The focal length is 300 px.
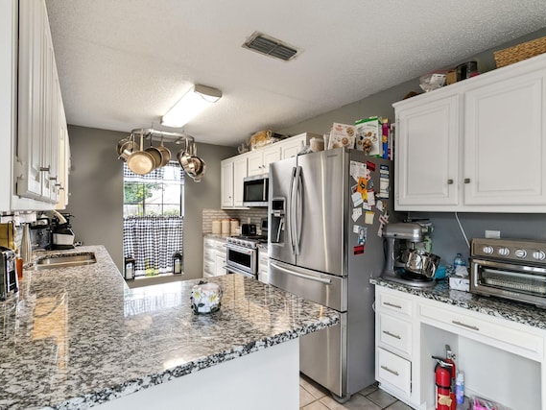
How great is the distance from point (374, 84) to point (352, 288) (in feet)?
5.92

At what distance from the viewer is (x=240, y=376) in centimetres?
109

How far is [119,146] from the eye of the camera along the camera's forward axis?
3809 millimetres

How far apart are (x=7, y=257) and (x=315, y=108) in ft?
9.75

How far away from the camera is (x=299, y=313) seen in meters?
1.25

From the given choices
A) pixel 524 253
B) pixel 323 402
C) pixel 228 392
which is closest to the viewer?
pixel 228 392

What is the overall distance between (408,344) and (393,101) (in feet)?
6.66

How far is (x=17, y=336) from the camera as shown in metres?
1.01

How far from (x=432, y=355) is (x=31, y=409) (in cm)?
226

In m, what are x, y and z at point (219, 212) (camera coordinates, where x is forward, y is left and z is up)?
(5.17, 0.95, -0.13)

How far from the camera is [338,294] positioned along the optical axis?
2.18 meters

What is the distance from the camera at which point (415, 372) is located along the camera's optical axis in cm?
201

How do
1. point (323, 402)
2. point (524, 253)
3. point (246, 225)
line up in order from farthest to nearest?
1. point (246, 225)
2. point (323, 402)
3. point (524, 253)

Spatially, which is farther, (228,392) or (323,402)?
(323,402)

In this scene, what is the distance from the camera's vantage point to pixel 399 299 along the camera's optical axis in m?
2.12

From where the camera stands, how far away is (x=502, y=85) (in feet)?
5.92

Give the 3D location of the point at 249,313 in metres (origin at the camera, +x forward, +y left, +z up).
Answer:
(1.24, 0.10, -0.46)

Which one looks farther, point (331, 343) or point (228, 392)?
point (331, 343)

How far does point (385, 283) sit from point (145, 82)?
2601 millimetres

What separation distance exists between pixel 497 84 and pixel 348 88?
1215 millimetres

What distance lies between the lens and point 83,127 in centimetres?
402

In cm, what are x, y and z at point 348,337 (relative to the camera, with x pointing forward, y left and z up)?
(218, -55, -97)

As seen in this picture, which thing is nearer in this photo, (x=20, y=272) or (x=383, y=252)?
(x=20, y=272)
